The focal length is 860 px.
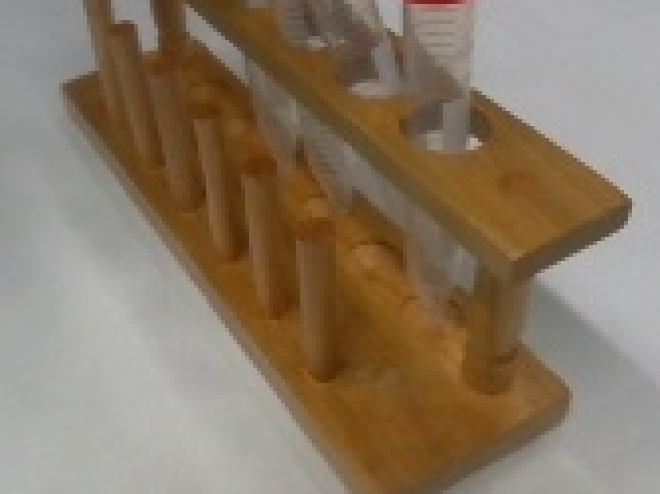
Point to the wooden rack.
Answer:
(341,258)

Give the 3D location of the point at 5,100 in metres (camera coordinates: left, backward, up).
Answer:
(0.152, -0.393, 0.069)

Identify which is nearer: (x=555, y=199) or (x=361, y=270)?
(x=555, y=199)

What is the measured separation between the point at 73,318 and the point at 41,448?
54 mm

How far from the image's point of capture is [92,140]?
35.3 cm

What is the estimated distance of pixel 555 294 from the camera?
299 millimetres

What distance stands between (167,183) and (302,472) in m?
0.127

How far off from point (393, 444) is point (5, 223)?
7.24 inches

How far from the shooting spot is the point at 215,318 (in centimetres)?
29.3

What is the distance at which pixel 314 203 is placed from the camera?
1.027 feet

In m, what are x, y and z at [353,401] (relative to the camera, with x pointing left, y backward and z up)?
(-0.006, -0.248, -0.045)

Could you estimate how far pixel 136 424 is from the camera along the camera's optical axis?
0.260 meters

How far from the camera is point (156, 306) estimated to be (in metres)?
0.297

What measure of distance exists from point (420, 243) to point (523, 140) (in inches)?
1.70

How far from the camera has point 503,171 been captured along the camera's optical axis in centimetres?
21.1

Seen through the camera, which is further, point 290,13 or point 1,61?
point 1,61

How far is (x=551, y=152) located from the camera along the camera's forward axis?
0.215 metres

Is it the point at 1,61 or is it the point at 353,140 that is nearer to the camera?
the point at 353,140
